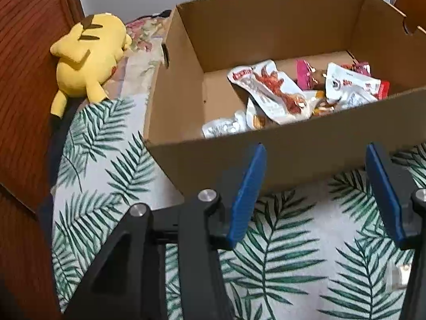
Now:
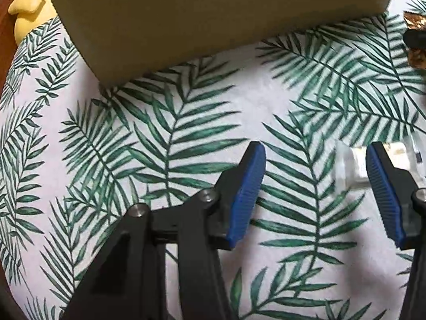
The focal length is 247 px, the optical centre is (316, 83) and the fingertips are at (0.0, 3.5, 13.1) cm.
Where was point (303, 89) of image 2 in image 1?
[365, 221]
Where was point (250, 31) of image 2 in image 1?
[324, 172]
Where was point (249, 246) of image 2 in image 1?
out of view
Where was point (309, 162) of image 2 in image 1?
[367, 274]
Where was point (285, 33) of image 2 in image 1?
[350, 170]
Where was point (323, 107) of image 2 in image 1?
[379, 234]
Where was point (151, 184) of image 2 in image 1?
[251, 289]
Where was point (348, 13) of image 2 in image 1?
[400, 147]
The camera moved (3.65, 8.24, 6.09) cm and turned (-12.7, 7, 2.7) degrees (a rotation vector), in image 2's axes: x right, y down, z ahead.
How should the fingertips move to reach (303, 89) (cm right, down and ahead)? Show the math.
Same point in image 1: (365, 221)
Lens distortion: too large to triangulate
Depth ≈ 19.0 cm
Right of the camera = (x − centre x) × depth / focal length = (303 − 316) × 19.0 / 247 = -1.0 cm
Down from the camera = (y − centre y) × depth / focal length = (89 − 83) × 19.0 / 247 = 0.5 cm
Offset = (right, down, depth) − fingertips = (-1.0, 0.5, 19.0) − (0.0, 3.5, 13.1) = (-1.0, -3.0, 5.9) cm
If I closed now, would that point be between the fingertips? no
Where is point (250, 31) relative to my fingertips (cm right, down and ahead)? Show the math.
Same point in image 1: (324, 172)
Lens distortion: too large to triangulate
Depth ≈ 19.9 cm
Right of the camera ≈ -5.6 cm
Down from the camera ≈ -4.4 cm
Offset = (right, down, depth) − fingertips = (-5.6, -4.4, 19.9) − (0.0, 3.5, 13.1) = (-5.6, -7.9, 6.8) cm
If I closed now, would that point be between the fingertips? no
